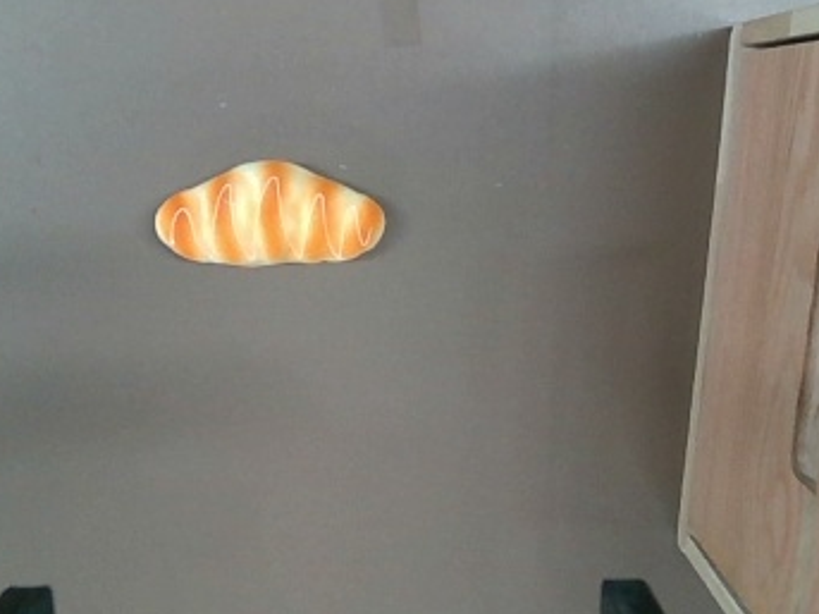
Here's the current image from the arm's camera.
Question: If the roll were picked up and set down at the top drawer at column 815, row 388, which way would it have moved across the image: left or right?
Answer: right

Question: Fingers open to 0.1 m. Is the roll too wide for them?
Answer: nope

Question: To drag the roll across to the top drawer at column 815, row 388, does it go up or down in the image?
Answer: down

